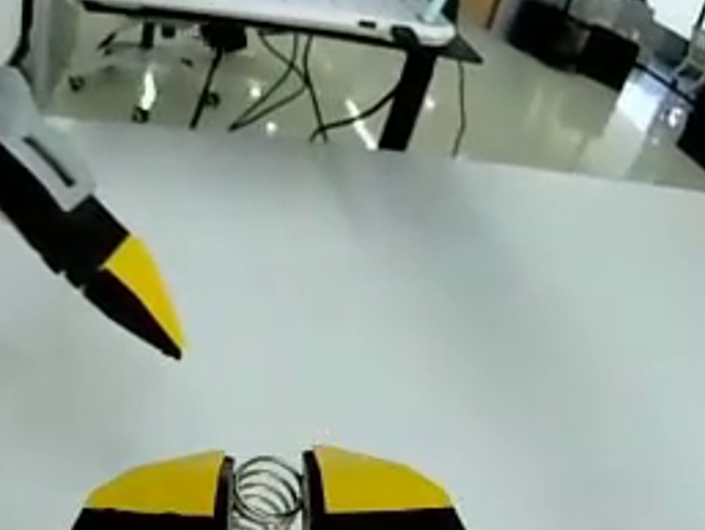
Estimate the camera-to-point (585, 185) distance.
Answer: 66.3cm
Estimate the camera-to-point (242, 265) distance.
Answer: 36.9cm
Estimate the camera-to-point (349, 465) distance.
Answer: 10.6cm
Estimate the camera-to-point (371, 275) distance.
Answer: 40.1cm
